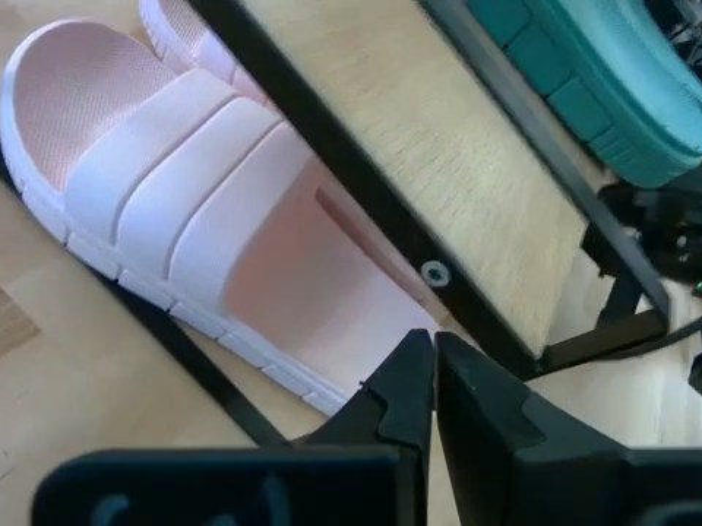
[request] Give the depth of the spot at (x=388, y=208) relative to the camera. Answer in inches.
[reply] 4.6 inches
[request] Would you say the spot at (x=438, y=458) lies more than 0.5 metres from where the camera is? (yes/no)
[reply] no
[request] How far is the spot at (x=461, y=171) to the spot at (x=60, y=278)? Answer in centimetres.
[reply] 17.7 centimetres
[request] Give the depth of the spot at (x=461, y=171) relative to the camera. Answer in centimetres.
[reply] 13.6 centimetres
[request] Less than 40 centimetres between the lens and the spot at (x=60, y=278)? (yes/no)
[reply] yes
